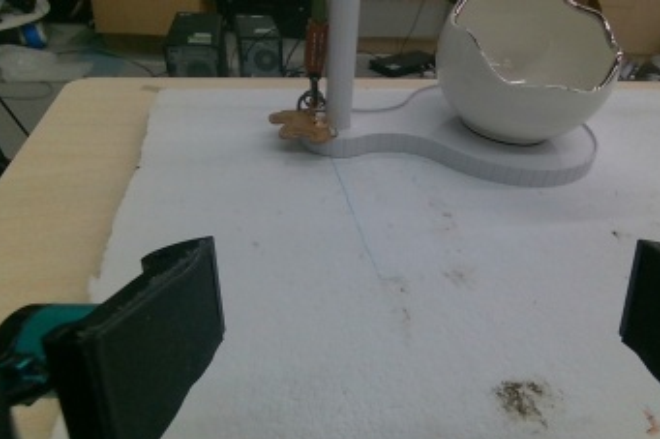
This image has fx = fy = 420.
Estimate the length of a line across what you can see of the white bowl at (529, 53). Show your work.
Real span: about 12.6 cm
Opposite edges: (438, 72), (618, 72)
Span in pixels = 618 - 438 = 180 px
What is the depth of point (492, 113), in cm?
30.3
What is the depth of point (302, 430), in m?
0.160
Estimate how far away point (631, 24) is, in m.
2.358
